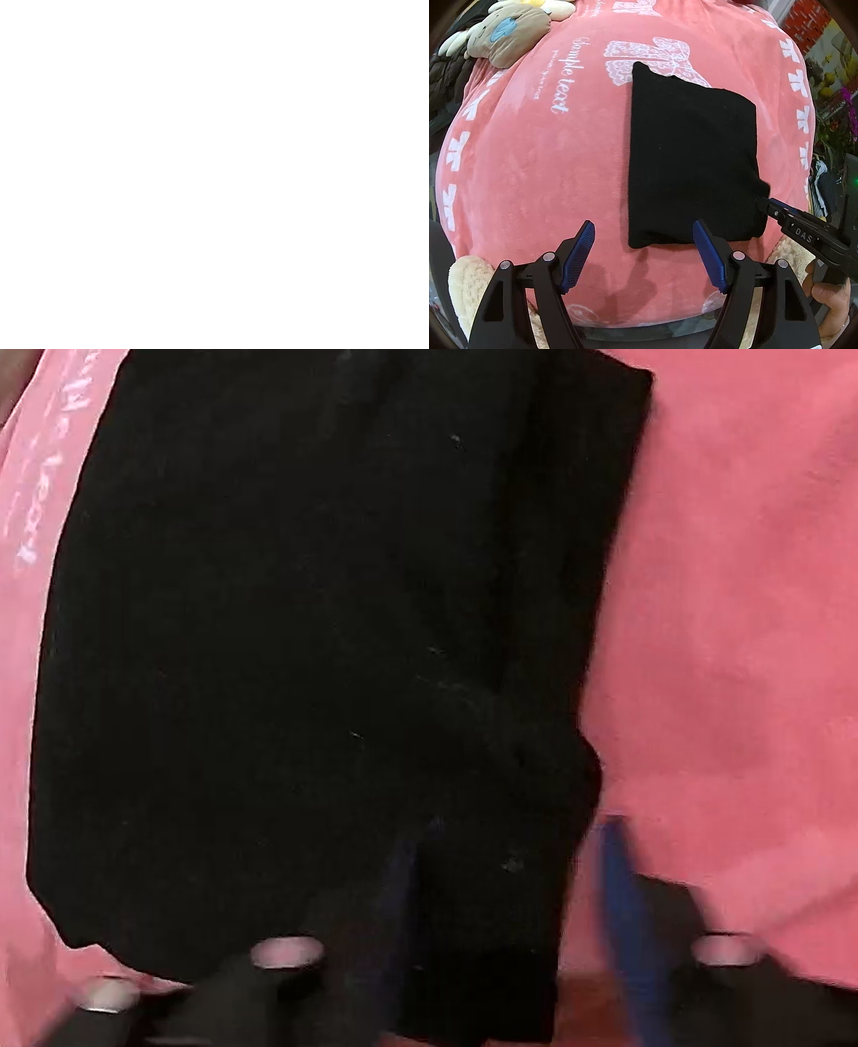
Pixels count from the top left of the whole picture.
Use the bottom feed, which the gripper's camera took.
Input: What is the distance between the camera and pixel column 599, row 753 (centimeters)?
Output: 16.4 cm
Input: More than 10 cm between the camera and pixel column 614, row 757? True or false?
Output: true
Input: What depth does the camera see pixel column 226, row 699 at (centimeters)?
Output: 19.0 cm
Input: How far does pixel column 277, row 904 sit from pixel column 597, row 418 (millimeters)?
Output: 178 mm
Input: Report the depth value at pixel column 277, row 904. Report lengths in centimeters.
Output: 17.2 cm
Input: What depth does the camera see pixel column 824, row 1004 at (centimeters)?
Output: 6.3 cm
